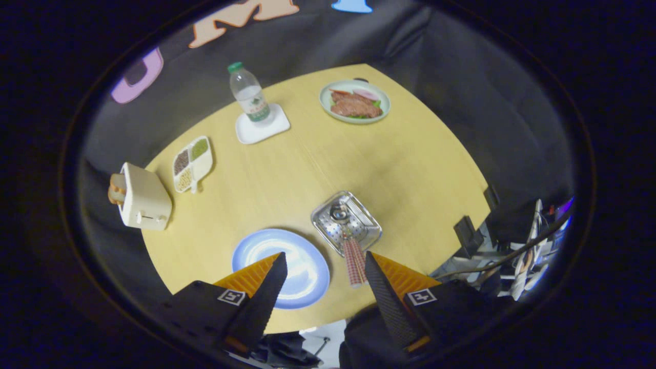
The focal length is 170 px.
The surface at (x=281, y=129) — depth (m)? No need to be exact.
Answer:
The surface at (x=281, y=129) sits about 0.38 m away.
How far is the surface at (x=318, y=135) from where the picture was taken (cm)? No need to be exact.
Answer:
It's 39 cm away.
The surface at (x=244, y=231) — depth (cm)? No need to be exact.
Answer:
32 cm from the camera.
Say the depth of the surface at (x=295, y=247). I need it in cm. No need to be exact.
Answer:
I'd say 31 cm.
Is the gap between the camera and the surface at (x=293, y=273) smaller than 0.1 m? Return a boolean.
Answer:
false
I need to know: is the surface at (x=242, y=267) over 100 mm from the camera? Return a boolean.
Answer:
true
